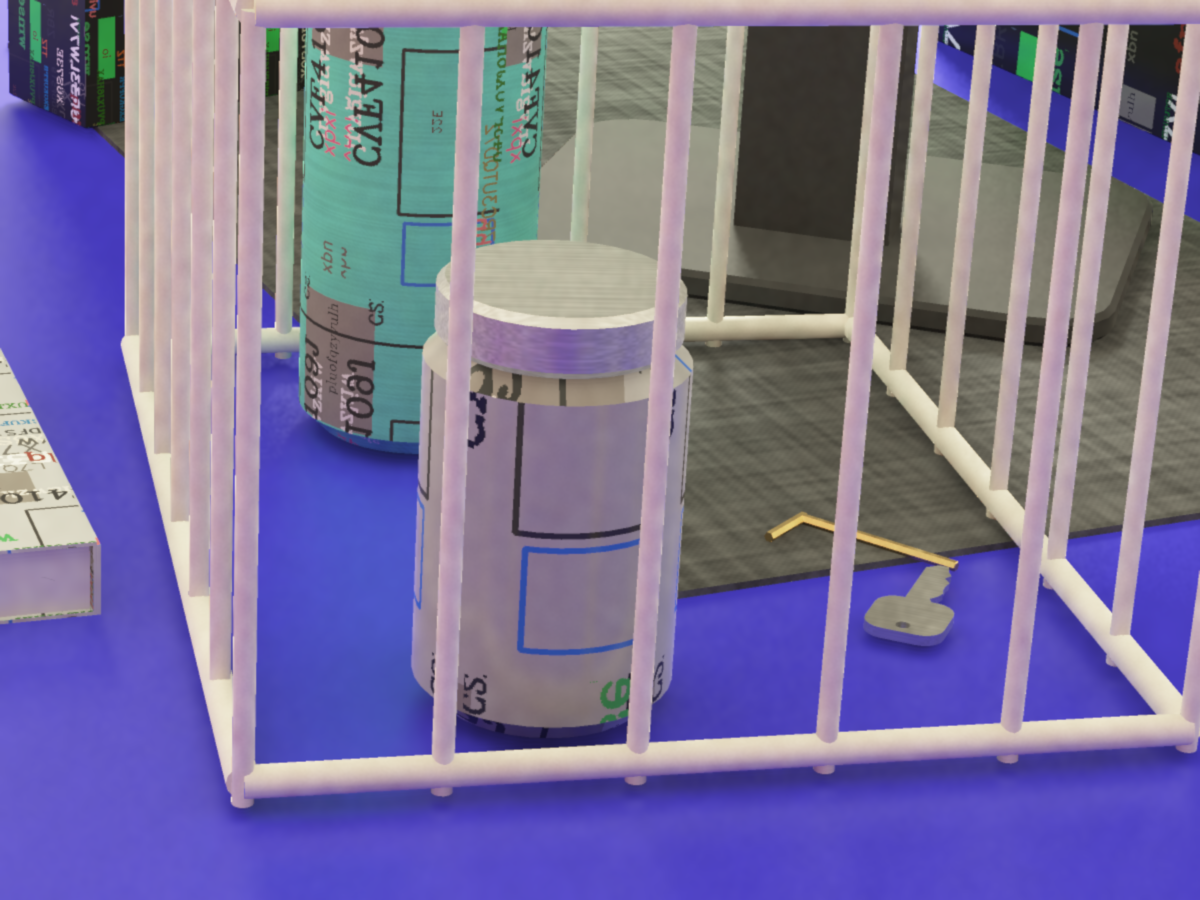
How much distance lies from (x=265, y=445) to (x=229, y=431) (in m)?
0.193

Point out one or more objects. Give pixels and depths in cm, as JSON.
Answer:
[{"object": "hex key", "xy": [861, 539], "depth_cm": 89.9}]

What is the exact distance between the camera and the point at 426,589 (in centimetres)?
77.8

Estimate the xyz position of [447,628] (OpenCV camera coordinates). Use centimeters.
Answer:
(-3.5, 4.1, 73.4)

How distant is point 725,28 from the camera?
1415mm

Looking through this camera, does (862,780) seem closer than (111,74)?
Yes

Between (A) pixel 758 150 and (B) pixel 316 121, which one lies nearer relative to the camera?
(B) pixel 316 121

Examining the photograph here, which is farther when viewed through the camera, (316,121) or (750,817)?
(316,121)

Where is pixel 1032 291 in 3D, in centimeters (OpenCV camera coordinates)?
(14.5, -5.3, 107.8)

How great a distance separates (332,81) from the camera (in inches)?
35.63

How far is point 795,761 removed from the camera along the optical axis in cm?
76.7

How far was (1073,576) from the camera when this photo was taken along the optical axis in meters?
0.864

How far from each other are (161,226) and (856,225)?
25.4 cm

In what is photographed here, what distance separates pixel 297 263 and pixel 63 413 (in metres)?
0.152

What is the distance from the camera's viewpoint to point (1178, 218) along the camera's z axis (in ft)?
2.588

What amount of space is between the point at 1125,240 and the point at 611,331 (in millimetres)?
438

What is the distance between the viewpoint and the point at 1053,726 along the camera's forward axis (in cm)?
78.2

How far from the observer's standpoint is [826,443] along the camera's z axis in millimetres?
968
